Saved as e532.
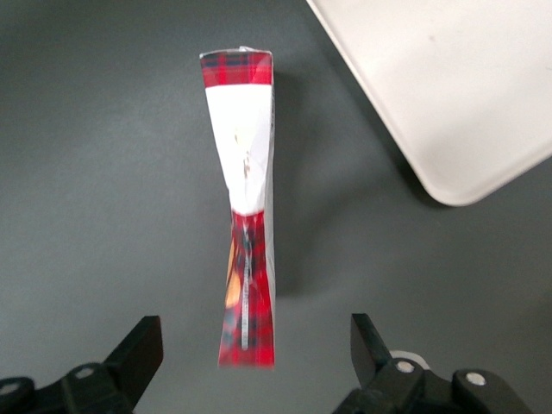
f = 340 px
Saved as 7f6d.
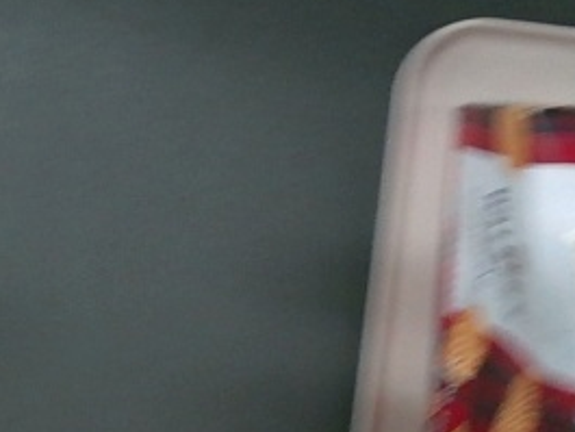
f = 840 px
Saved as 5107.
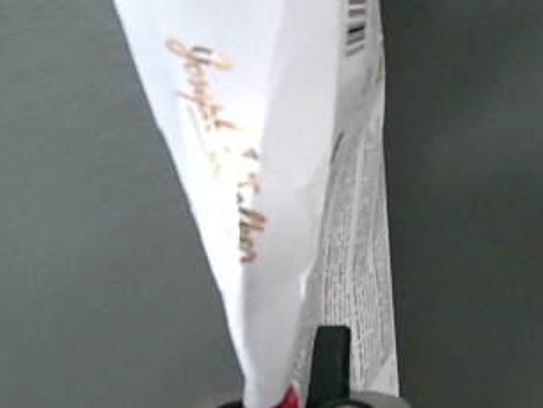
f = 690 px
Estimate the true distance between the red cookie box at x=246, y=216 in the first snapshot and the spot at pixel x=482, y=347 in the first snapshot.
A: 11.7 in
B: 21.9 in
A
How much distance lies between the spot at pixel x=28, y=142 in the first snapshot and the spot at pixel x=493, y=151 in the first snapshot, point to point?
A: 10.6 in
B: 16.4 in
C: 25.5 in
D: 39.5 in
B
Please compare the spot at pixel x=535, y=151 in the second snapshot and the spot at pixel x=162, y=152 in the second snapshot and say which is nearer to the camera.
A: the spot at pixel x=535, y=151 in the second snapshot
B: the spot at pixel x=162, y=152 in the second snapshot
A
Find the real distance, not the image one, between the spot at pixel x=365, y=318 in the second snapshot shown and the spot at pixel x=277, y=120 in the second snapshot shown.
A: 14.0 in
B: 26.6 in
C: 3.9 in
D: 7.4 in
C
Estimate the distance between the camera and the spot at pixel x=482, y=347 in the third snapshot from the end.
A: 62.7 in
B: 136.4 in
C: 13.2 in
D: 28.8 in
C
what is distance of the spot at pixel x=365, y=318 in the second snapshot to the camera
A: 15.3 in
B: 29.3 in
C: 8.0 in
A
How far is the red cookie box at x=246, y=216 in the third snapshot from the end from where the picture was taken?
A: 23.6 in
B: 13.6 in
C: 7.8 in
C
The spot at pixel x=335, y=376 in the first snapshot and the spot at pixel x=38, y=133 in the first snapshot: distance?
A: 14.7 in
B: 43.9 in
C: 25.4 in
A
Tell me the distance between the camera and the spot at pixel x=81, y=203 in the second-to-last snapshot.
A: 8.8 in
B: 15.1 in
B
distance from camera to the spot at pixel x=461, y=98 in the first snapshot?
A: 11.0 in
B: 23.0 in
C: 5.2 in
A
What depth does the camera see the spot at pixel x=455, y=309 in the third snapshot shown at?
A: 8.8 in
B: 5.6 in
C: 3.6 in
A
